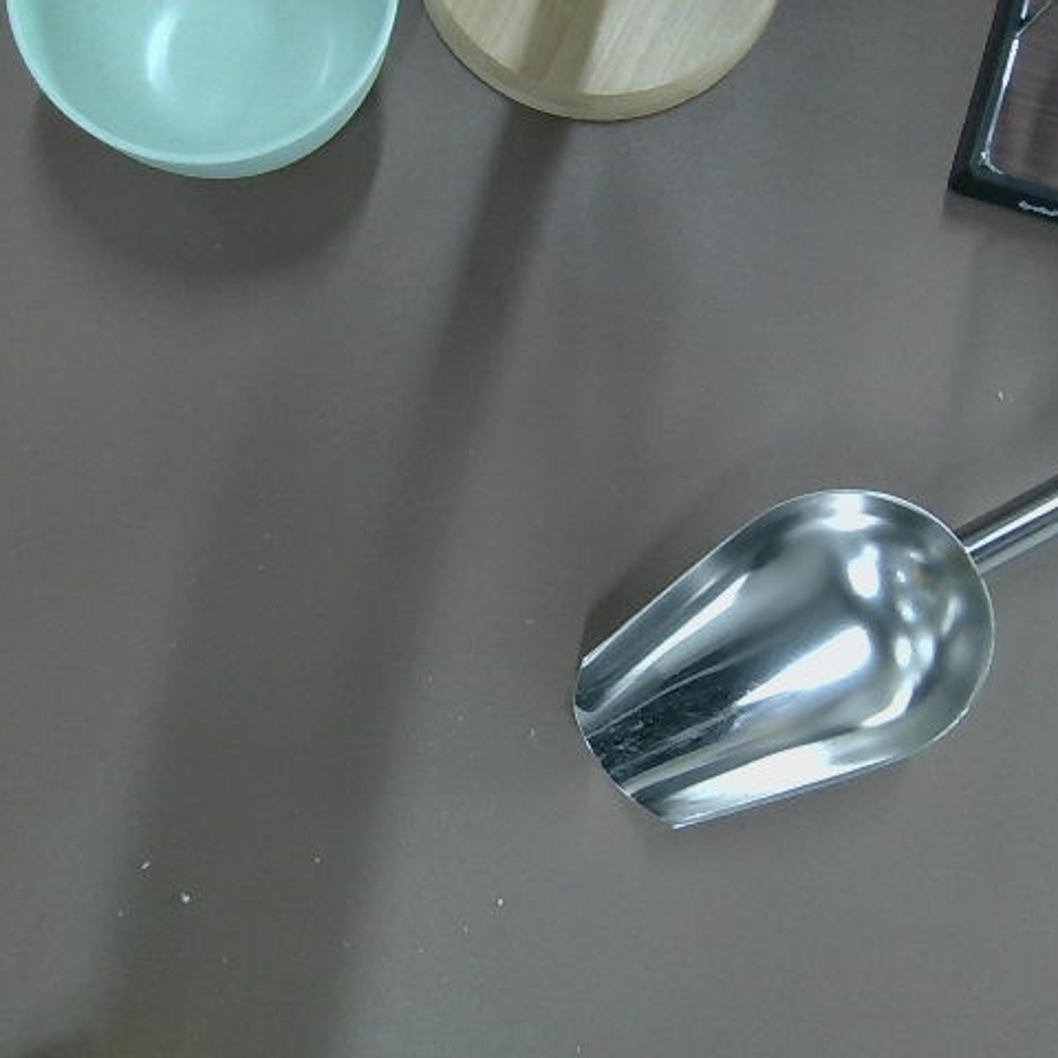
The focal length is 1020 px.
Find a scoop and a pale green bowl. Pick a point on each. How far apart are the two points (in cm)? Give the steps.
Scoop: at (823, 649), depth ≈ 36.6 cm
Pale green bowl: at (195, 87), depth ≈ 39.2 cm
Offset in the image plane ≈ 31.6 cm
Depth offset = 39.2 - 36.6 = 2.6 cm
Distance = √(offset in the image plane² + depth offset²) = √(31.6² + 2.6²) = 31.7 cm
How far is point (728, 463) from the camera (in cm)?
39.5
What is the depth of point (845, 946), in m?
0.383
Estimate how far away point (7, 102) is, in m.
0.401
